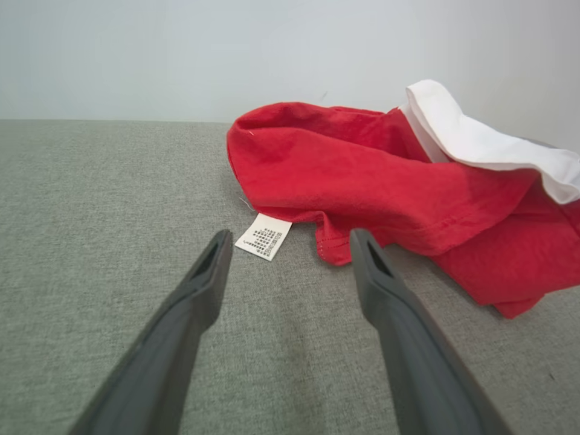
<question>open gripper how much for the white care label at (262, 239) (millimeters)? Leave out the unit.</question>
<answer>23</answer>
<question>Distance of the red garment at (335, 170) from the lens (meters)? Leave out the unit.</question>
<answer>0.186</answer>
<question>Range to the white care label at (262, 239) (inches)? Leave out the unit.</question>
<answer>7.4</answer>
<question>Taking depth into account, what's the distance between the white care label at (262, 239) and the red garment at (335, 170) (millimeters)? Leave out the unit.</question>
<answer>63</answer>
